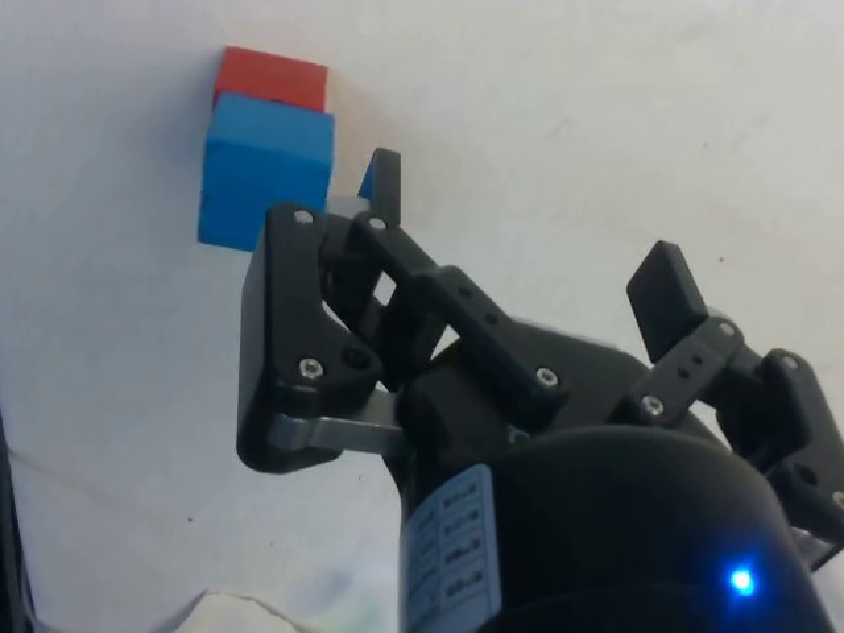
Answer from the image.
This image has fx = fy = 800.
For a 20 mm opening, is the blue cube at <268, 148> narrow enough?
Nope.

Ranking the blue cube at <268, 148> and the red cube at <253, 73> by distance from the camera, which comes out farther?
The red cube.

